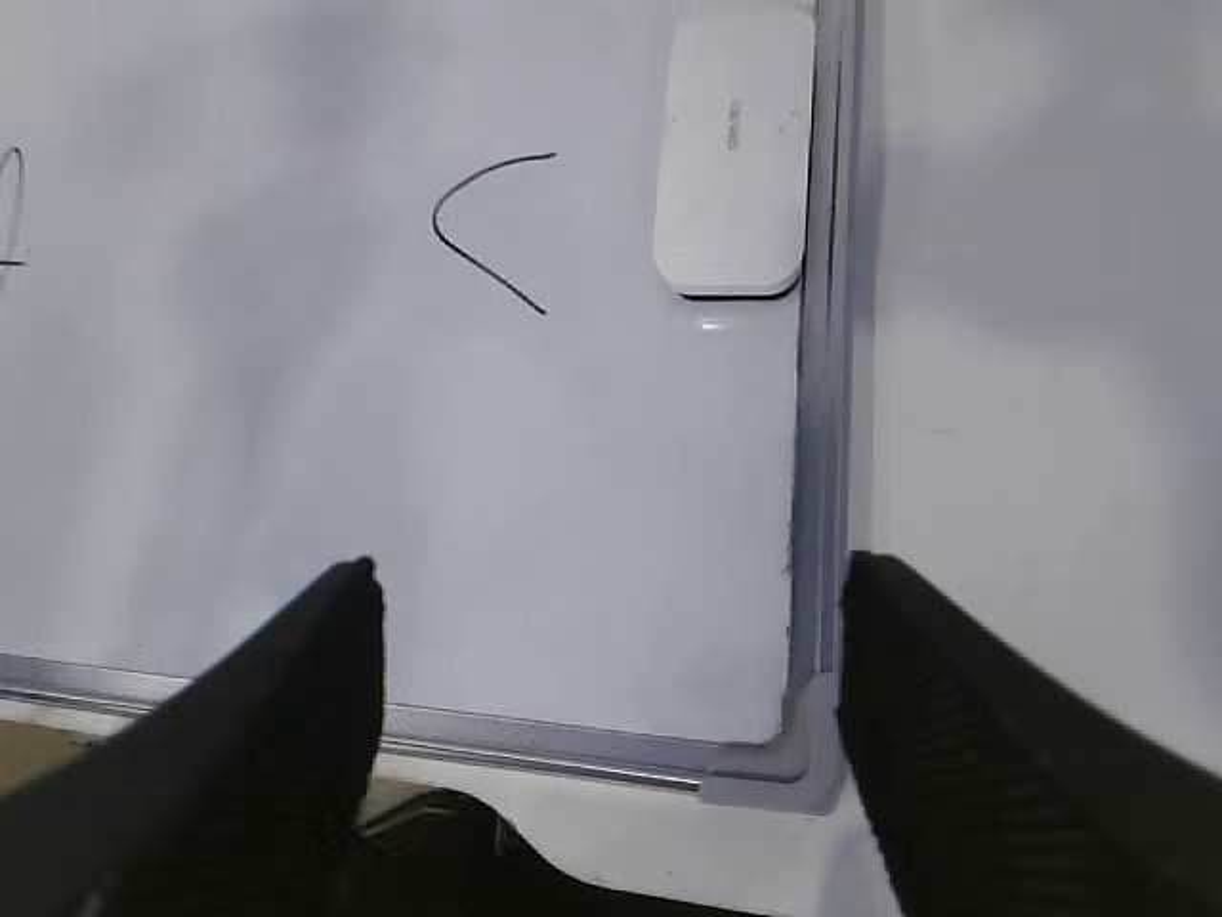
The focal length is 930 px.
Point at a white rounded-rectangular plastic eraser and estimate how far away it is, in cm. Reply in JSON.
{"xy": [739, 94], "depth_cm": 40.5}
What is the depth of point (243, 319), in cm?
46.5
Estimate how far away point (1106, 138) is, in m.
0.407
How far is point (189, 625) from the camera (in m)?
0.417
